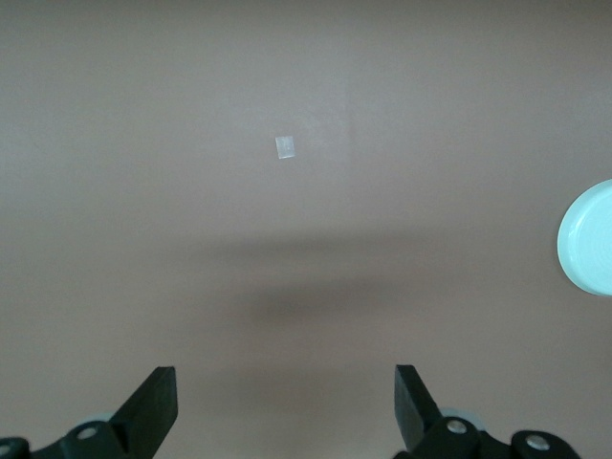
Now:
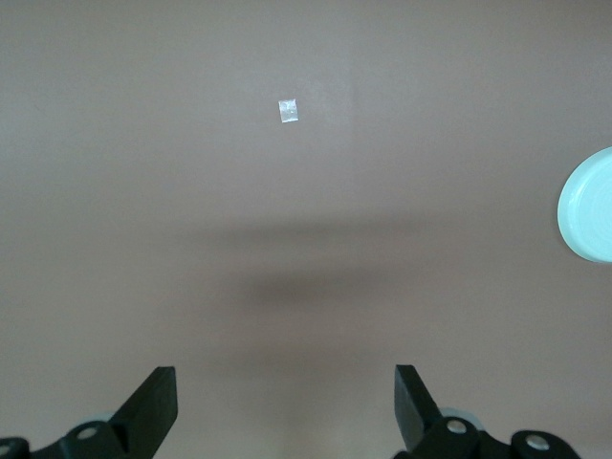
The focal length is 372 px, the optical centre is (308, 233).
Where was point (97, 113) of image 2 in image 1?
[95, 151]
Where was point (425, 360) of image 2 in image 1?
hidden
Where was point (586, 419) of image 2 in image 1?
[598, 457]
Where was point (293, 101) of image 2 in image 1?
[289, 138]
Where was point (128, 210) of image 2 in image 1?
[125, 247]
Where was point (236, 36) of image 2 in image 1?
[233, 76]
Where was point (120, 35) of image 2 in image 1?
[120, 76]
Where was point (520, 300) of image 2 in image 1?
[523, 333]
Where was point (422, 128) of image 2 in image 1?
[418, 162]
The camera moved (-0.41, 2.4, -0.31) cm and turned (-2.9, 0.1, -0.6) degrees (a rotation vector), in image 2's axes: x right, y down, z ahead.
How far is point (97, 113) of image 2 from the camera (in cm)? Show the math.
In image 1: (95, 151)
Lens distortion: small
With the camera's turn undone = (95, 151) rotated by (2.9, -0.1, 0.6) degrees = (92, 129)
Parallax in y = 129 - 113 = 16 px
Pixels from centre = 129 - 233 = -104 px
Depth = (focal length * move down - pixels from centre * move ahead) / parallax = (372 * 2.4 - (-104) * (-0.31)) / 16 = (892.8 - 32.24) / 16 = 860.56 / 16 = 53.8 cm
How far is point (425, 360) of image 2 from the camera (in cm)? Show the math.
In image 1: hidden, so can't triangulate
Depth by eye ≈ 61.3 cm
